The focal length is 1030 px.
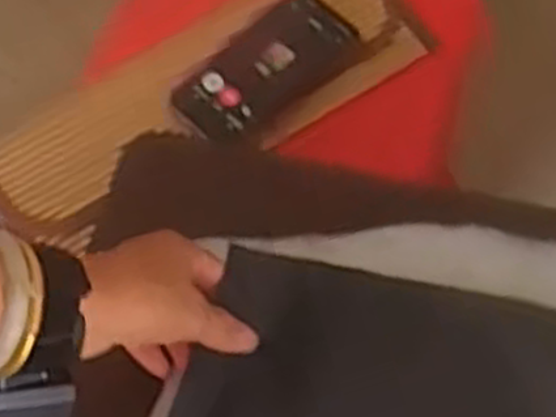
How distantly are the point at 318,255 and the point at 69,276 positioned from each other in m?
0.181

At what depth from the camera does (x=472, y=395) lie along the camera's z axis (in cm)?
58.0

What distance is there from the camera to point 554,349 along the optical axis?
584mm

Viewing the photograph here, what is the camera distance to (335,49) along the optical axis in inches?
34.85

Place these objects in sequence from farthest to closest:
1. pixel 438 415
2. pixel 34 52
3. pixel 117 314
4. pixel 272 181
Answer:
pixel 34 52, pixel 272 181, pixel 438 415, pixel 117 314

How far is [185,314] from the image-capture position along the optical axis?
0.520 metres

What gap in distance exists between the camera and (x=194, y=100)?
2.790ft

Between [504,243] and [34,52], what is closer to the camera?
[504,243]

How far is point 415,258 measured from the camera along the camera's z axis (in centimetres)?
60.3

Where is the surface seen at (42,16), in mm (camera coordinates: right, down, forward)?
(-333, -274, 1453)

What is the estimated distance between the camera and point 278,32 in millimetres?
882

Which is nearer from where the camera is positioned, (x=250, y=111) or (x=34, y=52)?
(x=250, y=111)

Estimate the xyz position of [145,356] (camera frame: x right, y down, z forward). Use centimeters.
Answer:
(-7.6, 8.5, 59.0)

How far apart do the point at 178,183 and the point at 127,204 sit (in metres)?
0.036

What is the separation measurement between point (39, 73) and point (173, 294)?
0.978 metres

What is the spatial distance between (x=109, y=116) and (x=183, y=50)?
0.293ft

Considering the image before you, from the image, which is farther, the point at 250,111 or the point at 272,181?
the point at 250,111

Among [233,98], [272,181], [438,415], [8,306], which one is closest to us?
[8,306]

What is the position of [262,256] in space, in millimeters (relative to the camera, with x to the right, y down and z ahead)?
(-9, 28, 603)

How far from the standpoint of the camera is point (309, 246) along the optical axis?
0.606 meters

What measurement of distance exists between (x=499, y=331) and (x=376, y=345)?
0.068m

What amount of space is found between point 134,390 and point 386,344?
152 mm

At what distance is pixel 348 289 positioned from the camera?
59.7 centimetres
